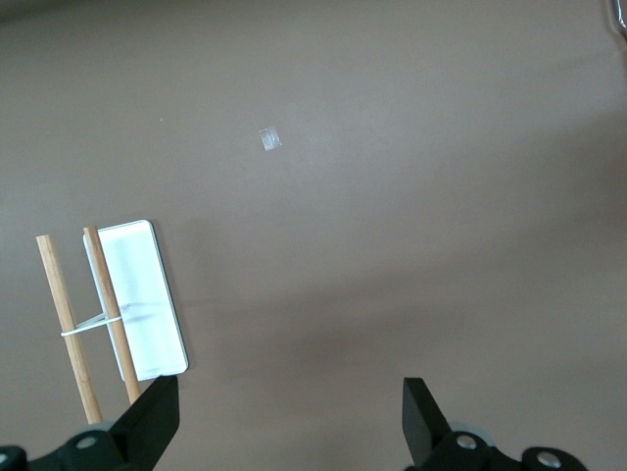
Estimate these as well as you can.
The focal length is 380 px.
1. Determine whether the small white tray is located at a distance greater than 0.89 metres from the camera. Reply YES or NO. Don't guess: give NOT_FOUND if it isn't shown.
NO.
